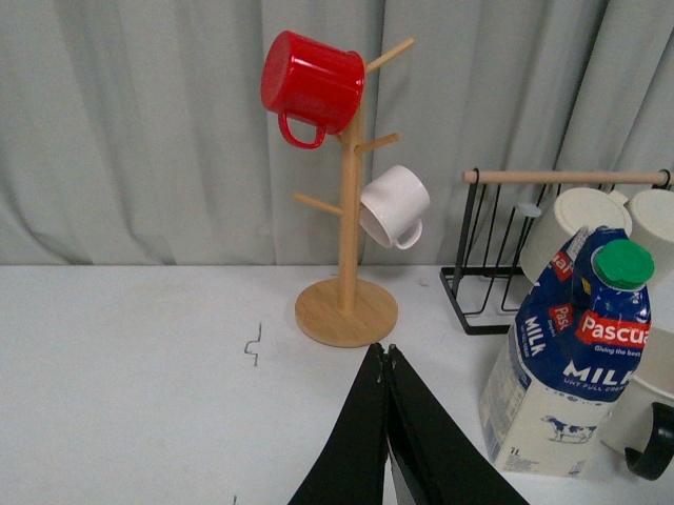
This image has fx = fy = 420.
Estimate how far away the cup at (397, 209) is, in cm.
46.6
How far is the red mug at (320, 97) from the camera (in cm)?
37.0
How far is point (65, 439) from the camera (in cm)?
36.9
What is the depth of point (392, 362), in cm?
9.0
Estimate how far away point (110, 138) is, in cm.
48.6
